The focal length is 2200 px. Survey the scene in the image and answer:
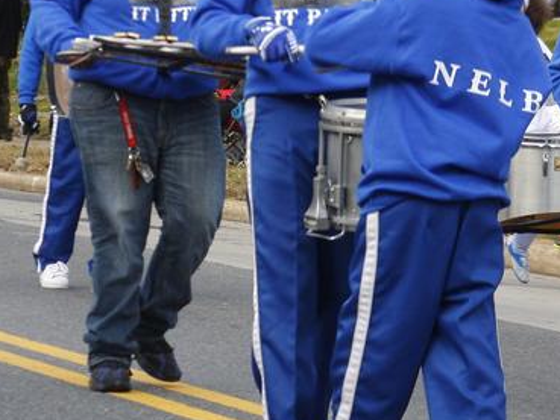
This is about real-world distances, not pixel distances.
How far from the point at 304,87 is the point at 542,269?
7.67m

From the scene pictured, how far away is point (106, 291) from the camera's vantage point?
8499 mm

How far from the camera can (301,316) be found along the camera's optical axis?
683 centimetres

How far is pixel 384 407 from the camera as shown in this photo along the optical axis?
621 cm

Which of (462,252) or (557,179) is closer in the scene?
(462,252)

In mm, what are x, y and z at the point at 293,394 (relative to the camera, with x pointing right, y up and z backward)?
(41, -565, -6750)

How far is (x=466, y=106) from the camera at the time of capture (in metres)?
6.11

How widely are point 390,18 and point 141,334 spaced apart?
3.23m

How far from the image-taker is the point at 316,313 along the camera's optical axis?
692 centimetres

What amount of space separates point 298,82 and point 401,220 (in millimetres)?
818

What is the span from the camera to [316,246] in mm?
6845

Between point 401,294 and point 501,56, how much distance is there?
717mm

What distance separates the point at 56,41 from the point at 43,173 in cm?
1176

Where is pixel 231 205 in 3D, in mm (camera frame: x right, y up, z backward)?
(-388, 36, -17588)

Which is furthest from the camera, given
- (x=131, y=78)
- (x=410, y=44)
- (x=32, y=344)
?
(x=32, y=344)

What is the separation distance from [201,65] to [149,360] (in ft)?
7.20

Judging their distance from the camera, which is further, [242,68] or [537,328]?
[537,328]

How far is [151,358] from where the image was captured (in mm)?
8977

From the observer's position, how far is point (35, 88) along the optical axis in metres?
11.7

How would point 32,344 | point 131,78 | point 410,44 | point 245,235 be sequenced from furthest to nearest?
point 245,235
point 32,344
point 131,78
point 410,44

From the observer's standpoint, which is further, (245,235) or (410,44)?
(245,235)

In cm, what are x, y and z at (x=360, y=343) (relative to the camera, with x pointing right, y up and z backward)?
(22, -37, -621)

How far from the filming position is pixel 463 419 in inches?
240
